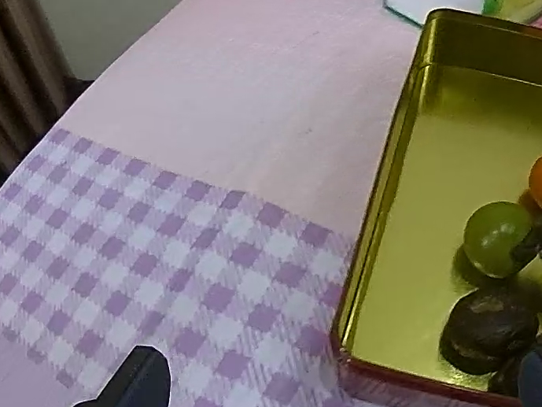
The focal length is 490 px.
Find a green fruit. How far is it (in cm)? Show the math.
Pixel: (497, 228)
Endpoints: (494, 202), (500, 277)
Apparent size = sqrt((500 - 494)^2 + (277 - 202)^2) = 75 px
Actual size: about 3.5 cm
Distance from the camera = focal length * actual size / apparent size = 490 * 3.5 / 75 = 22.9 cm
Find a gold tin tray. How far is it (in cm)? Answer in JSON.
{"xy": [493, 94], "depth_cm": 31.4}
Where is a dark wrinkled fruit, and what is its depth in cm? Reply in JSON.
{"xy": [493, 324], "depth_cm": 19.1}
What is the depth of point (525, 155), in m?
0.284
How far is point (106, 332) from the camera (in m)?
0.224
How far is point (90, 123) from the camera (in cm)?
30.9
